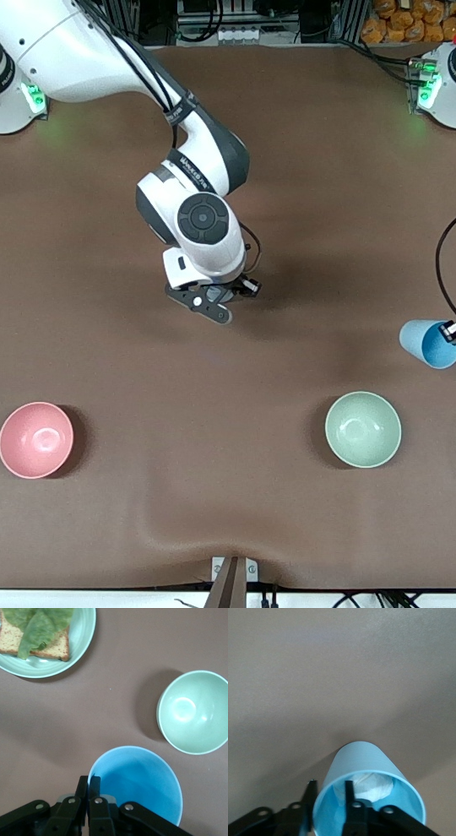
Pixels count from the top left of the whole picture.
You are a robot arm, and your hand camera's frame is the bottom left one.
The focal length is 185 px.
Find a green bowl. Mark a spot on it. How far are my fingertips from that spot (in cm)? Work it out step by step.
Where the fingertips would meet: pixel (89, 793), depth ≈ 16.4 cm
Green bowl: pixel (198, 712), depth ≈ 33.9 cm
Forward = object depth - fingertip depth = 33.9 - 16.4 = 17.5 cm
Right of the fingertips ≈ 19.0 cm
Down from the fingertips ≈ -8.4 cm
Straight-line distance = √(forward² + right² + down²) = √(17.5² + 19.0² + (-8.4)²) = 27.2 cm
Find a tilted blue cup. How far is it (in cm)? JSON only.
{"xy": [142, 781], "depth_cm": 18.4}
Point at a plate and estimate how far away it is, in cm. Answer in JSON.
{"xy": [81, 636], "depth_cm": 31.3}
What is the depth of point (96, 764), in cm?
15.6
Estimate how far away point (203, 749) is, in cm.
30.8
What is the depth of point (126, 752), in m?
0.17
